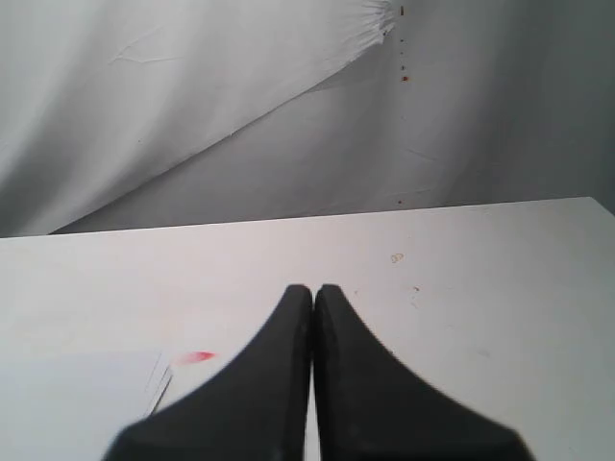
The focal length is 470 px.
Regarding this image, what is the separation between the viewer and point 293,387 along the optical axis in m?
0.070

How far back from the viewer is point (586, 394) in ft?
1.170

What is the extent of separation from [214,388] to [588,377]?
394 mm

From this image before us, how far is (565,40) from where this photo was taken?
801 mm

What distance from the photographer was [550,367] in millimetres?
384

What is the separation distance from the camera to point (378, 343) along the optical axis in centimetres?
8.6

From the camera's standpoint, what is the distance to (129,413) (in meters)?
0.377

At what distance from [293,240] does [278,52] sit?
1.205 ft

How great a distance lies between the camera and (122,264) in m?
0.611

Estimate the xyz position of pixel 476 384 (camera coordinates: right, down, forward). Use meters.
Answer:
(0.133, 0.137, 0.374)

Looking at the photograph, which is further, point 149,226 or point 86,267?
point 149,226

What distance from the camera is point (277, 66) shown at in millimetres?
826

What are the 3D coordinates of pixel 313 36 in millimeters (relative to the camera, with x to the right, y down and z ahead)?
(12, -294, 806)

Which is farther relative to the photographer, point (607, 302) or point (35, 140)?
point (35, 140)

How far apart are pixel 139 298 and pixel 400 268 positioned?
29.5 centimetres

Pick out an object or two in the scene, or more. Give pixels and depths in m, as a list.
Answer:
- paper [77,404]: 0.391 m

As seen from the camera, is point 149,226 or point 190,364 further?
point 149,226

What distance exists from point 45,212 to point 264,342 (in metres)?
1.033
